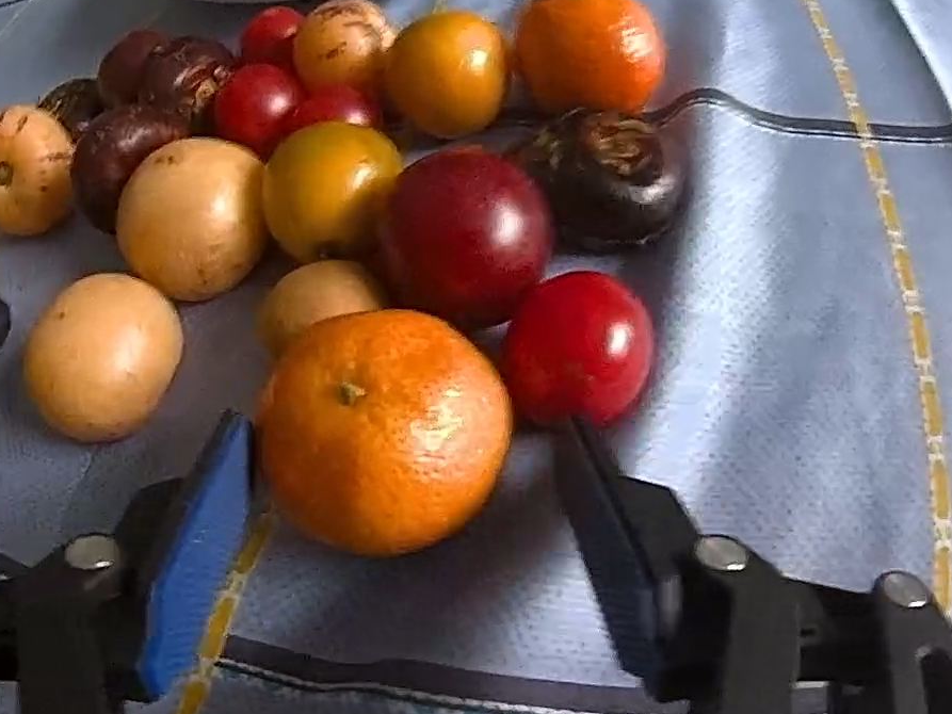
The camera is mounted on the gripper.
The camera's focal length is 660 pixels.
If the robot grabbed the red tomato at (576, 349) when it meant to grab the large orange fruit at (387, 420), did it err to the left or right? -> right
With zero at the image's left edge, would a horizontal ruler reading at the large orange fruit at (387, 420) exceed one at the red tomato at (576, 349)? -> no
